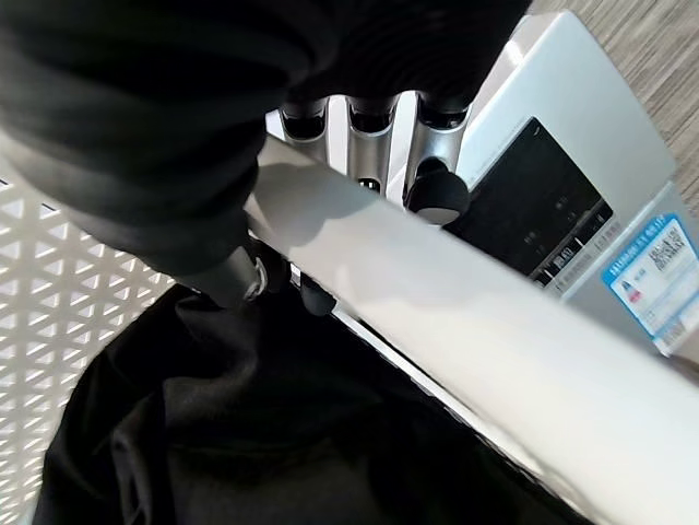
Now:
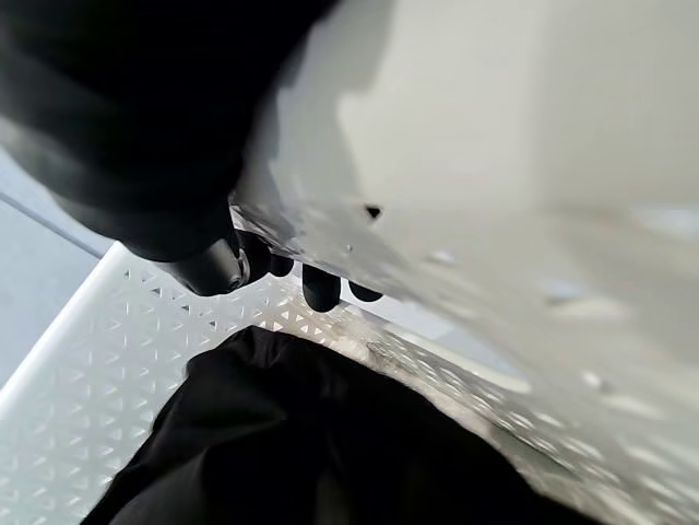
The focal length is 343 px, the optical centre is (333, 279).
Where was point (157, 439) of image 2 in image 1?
on the gripper
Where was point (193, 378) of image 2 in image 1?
on the gripper
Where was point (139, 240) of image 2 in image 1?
on the gripper
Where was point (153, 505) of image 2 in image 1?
on the gripper
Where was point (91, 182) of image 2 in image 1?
on the gripper
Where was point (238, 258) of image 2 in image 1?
on the gripper
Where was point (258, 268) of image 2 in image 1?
on the gripper
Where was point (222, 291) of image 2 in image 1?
on the gripper
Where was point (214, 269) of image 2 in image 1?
on the gripper
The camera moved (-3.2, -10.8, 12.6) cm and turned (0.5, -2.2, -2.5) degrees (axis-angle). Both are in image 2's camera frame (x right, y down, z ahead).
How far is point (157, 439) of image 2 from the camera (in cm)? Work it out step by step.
In image 1: it moves with the camera, so can't triangulate
Estimated depth ≈ 10.3 cm
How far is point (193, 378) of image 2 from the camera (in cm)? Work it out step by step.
In image 1: it moves with the camera, so can't triangulate
Estimated depth ≈ 11.8 cm
